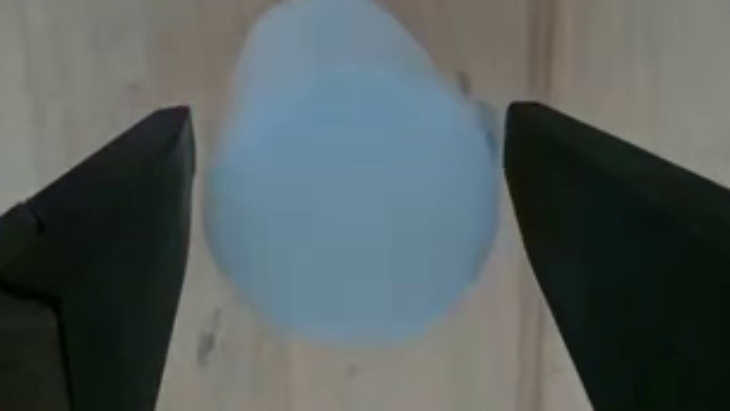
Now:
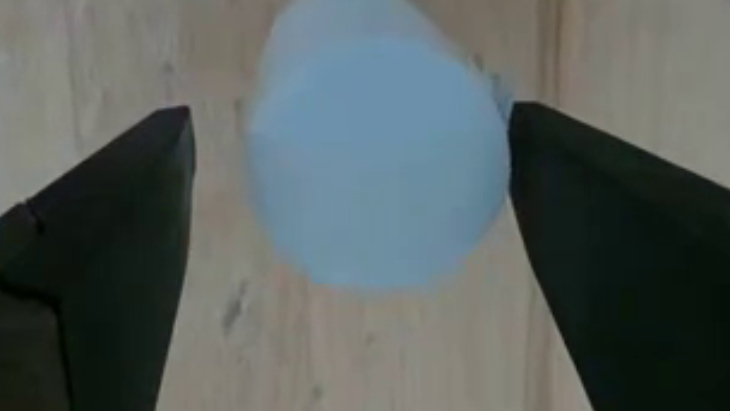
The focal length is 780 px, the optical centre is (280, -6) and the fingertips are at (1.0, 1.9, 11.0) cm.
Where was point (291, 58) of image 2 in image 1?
[266, 84]
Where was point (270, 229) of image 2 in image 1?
[240, 278]
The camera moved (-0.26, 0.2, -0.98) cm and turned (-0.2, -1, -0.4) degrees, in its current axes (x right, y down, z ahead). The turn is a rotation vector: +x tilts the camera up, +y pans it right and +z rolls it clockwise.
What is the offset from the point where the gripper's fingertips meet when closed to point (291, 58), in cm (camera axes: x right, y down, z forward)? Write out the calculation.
Match in image 1: (266, 84)
Lens distortion: small
Without the rotation = (266, 84) rotated by (0.2, 1, 0.4) degrees = (279, 81)
Shift in y = 81 − 58 = 23 px
Pixels from centre = 81 − (-6) = 87 px
Depth = (focal length × move down − pixels from centre × move ahead) / shift = (780 × 0.2 − 87 × (-0.98)) / 23 = (156 − (-85.26)) / 23 = 241.26 / 23 = 10.5 cm
Right of the camera = (x − centre x) × depth / focal length = (291 − 280) × 10.5 / 780 = 0.1 cm
Down from the camera = (y − centre y) × depth / focal length = (58 − (-6)) × 10.5 / 780 = 0.9 cm
Offset = (right, down, depth) − fingertips = (0.1, 0.9, 10.5) − (1.0, 1.9, 11.0) = (-0.9, -1.0, -0.5) cm
Is that point where the fingertips would close? maybe
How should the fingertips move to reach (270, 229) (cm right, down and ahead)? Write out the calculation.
Match in image 1: (240, 278)
Lens distortion: small
Without the rotation = (240, 278) rotated by (0.2, 1, 0.4) degrees = (252, 274)
Shift in y = 274 − 229 = 45 px
Pixels from centre = 274 − (-6) = 280 px
Depth = (focal length × move down − pixels from centre × move ahead) / shift = (780 × 0.2 − 280 × (-0.98)) / 45 = (156 − (-274.4)) / 45 = 430.4 / 45 = 9.6 cm
Right of the camera = (x − centre x) × depth / focal length = (270 − 280) × 9.6 / 780 = -0.1 cm
Down from the camera = (y − centre y) × depth / focal length = (229 − (-6)) × 9.6 / 780 = 2.9 cm
Offset = (right, down, depth) − fingertips = (-0.1, 2.9, 9.6) − (1.0, 1.9, 11.0) = (-1.1, 1.0, -1.4) cm
Is that point where the fingertips would close? yes
